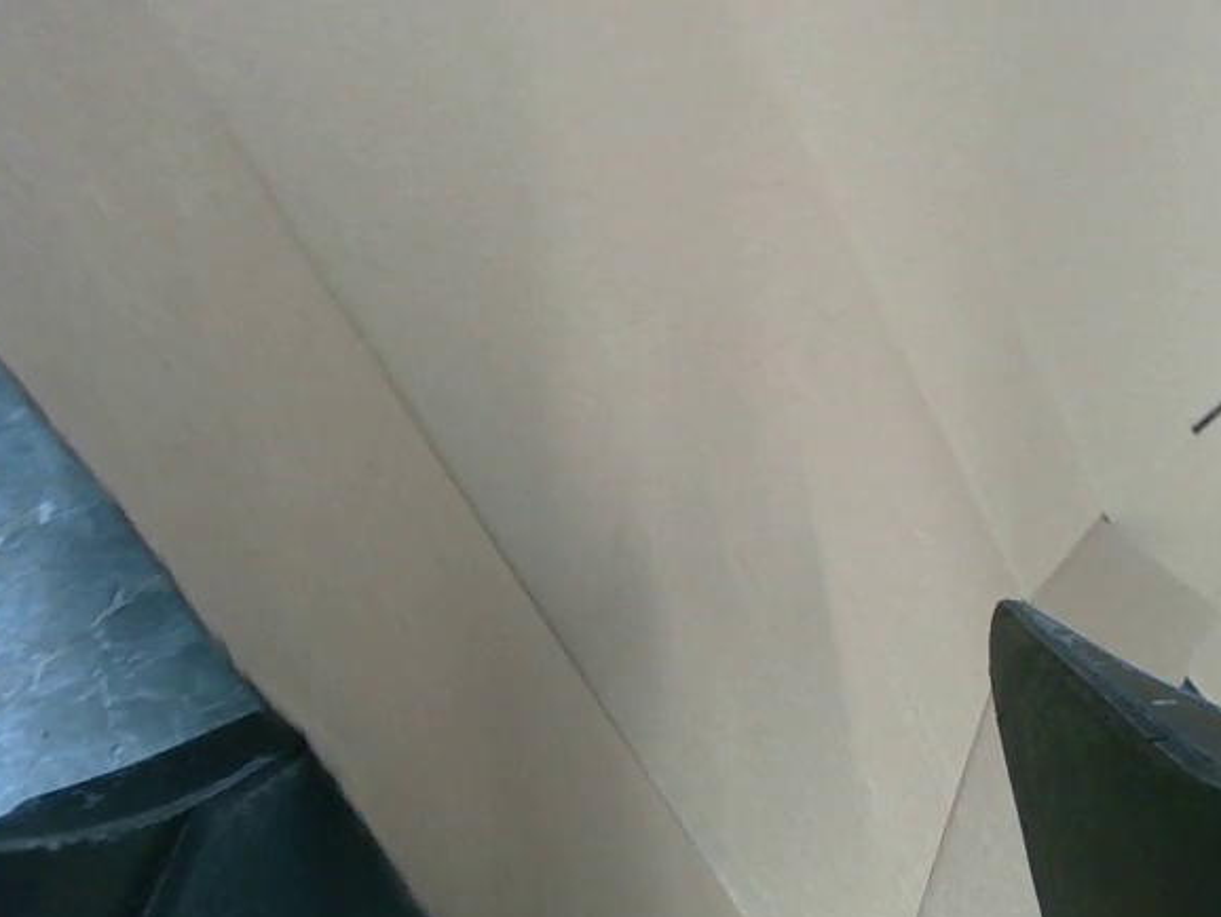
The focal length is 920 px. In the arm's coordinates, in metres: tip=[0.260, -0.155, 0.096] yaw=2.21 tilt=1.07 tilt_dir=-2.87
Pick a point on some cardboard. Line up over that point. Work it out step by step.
Cardboard: at (611, 347)
Spot straight below the gripper: (553, 612)
Error right in the picture ≈ 0.014 m
Error up in the picture ≈ 0.064 m
Picture right, in the arm's axes = (cos(yaw), sin(yaw)) = (cos(2.21), sin(2.21)) = (-0.597, 0.803)
Picture up, in the arm's axes = (-sin(yaw), cos(yaw)) = (-0.803, -0.597)
Move = error right × picture right + error up × picture up = 0.014 × (-0.597, 0.803) + 0.064 × (-0.803, -0.597) = (-0.060, -0.027) m
Target = tip + move = (0.260, -0.155) + (-0.060, -0.027) = (0.200, -0.182) m
Length of the move = √((-0.060)² + (-0.027)²) = 0.066 m
Already lined up (within 0.02 m)? 0.066 ≥ 0.02, so no
